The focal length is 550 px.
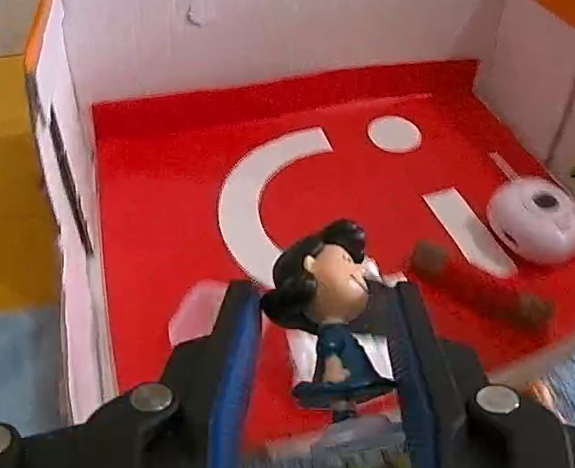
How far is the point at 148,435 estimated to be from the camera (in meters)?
0.078

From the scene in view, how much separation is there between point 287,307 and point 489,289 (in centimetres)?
13.7

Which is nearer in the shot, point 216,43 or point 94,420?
point 94,420

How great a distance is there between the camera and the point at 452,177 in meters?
0.305

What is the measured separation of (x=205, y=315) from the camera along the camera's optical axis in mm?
223

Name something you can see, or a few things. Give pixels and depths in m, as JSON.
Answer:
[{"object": "dark-haired figurine", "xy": [334, 325], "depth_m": 0.130}, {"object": "red-floored cardboard box", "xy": [287, 5], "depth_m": 0.291}]

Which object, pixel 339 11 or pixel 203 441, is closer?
pixel 203 441

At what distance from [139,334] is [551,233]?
0.196 metres

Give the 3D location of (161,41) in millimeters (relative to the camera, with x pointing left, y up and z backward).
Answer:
(71, 105, -285)

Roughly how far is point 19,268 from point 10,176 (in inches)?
3.06

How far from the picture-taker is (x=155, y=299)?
0.799 ft

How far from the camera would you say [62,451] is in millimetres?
77

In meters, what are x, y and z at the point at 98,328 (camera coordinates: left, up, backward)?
(0.084, -0.044, -0.231)

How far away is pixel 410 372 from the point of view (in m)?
0.097

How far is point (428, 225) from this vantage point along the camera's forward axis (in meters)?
0.280

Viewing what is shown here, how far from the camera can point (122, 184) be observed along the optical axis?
29.3cm

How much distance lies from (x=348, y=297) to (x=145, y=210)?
6.99 inches

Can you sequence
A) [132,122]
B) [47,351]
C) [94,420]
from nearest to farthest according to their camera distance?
[94,420] < [47,351] < [132,122]
